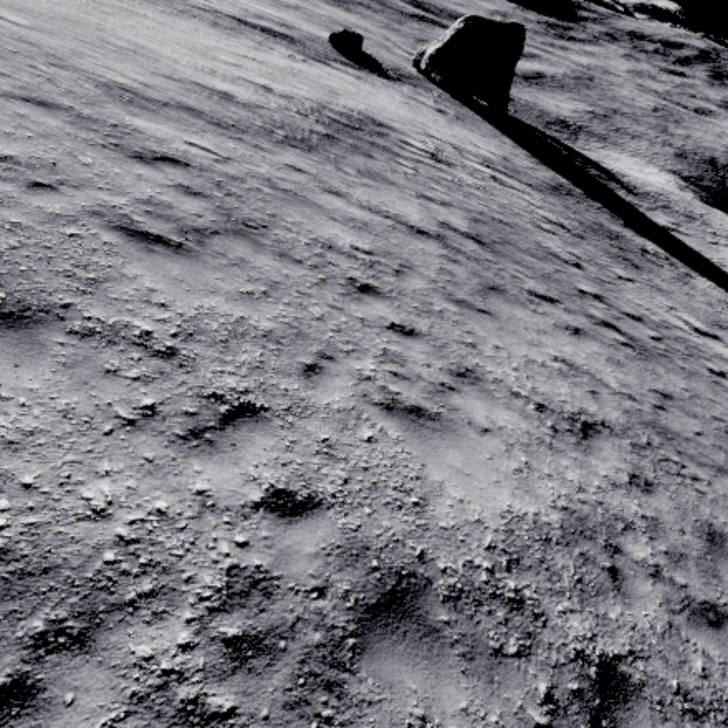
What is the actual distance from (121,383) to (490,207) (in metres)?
15.1

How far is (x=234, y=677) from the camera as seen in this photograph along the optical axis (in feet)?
11.5

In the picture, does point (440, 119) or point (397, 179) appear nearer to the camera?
point (397, 179)

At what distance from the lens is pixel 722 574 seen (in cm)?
749

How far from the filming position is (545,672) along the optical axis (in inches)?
192

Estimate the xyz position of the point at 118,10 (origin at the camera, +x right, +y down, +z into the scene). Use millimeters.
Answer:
(-9438, -13574, 18753)

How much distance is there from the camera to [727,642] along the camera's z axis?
6496 millimetres

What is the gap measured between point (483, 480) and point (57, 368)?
4660 millimetres

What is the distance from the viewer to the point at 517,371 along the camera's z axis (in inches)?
357

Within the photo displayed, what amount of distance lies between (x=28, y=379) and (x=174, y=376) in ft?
4.14

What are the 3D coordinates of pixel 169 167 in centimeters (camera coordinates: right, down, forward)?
(-331, -335, 856)

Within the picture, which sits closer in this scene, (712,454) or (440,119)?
(712,454)

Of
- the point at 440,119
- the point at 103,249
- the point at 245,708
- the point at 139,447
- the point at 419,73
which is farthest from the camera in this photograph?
the point at 419,73

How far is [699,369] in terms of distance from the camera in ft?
46.6

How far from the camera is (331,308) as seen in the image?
25.3 ft

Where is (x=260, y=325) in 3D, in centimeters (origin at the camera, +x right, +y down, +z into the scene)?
(-130, -51, 649)

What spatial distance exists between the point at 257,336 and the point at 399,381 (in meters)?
2.03

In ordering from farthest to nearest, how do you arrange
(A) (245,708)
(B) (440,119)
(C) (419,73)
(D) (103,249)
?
(C) (419,73) > (B) (440,119) > (D) (103,249) > (A) (245,708)

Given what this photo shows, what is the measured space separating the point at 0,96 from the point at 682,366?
50.9ft

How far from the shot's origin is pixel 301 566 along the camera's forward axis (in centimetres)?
434

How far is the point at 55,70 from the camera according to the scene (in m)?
9.82

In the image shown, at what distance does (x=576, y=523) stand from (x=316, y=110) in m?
16.2

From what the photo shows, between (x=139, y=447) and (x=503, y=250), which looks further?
(x=503, y=250)
